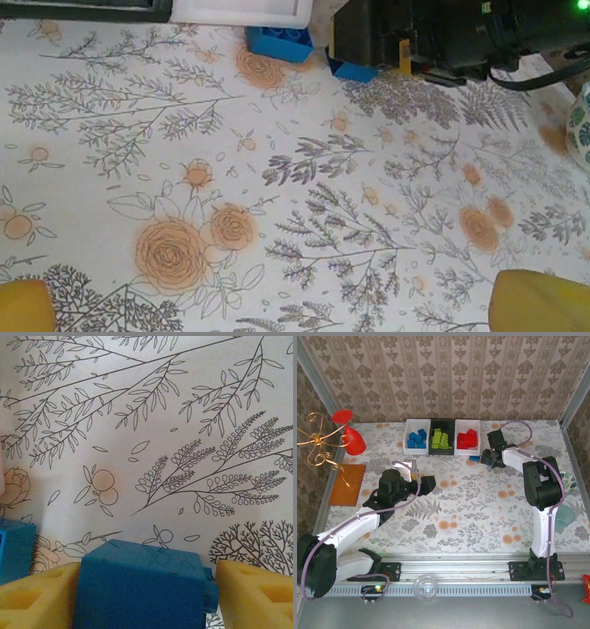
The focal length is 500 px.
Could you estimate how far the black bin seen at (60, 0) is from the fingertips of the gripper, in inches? 9.9 in.
